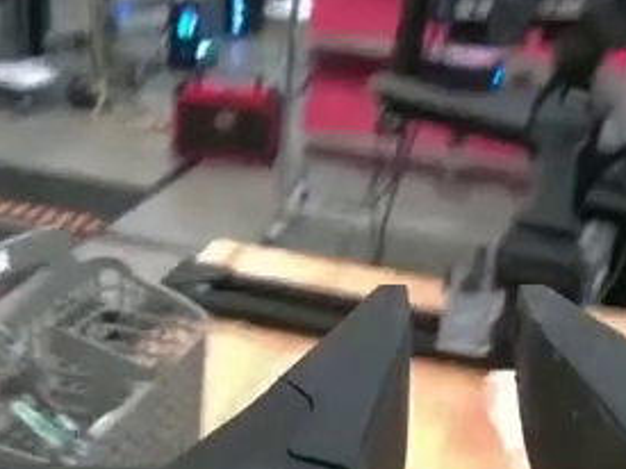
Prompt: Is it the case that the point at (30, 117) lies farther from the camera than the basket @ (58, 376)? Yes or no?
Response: yes

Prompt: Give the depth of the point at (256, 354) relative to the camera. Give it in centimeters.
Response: The depth is 72.9 centimeters.

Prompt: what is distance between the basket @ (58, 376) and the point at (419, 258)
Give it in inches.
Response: They're about 88.5 inches apart.

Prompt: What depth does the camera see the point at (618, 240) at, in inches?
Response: Looks like 44.0 inches.

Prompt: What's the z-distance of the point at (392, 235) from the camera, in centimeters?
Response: It's roughly 282.0 centimeters from the lens.

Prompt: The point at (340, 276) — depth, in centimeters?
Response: That's 87.2 centimeters.

